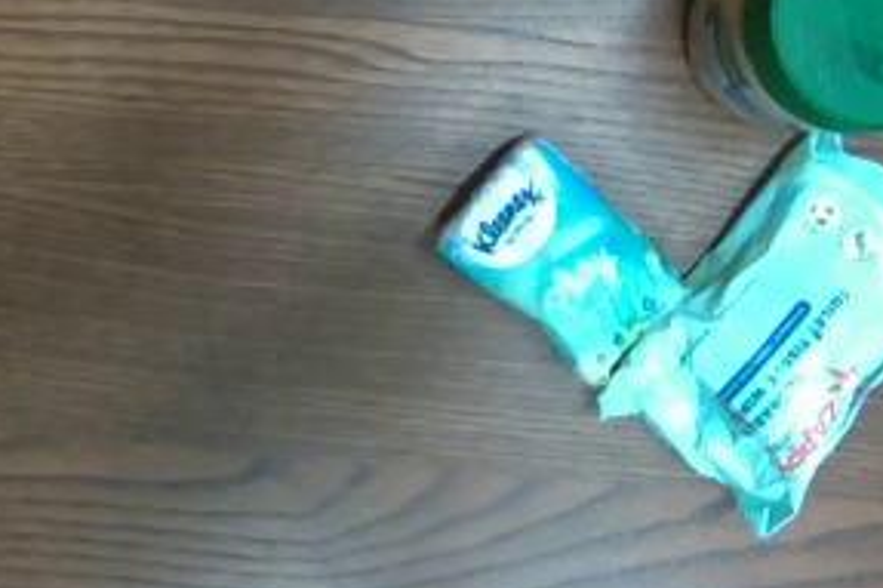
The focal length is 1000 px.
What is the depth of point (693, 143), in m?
0.359
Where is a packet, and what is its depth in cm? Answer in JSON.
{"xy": [844, 275], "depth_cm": 33.1}
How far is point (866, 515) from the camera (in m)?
0.364
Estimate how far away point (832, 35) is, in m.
0.272
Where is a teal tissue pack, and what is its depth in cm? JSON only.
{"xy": [536, 238], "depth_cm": 33.0}
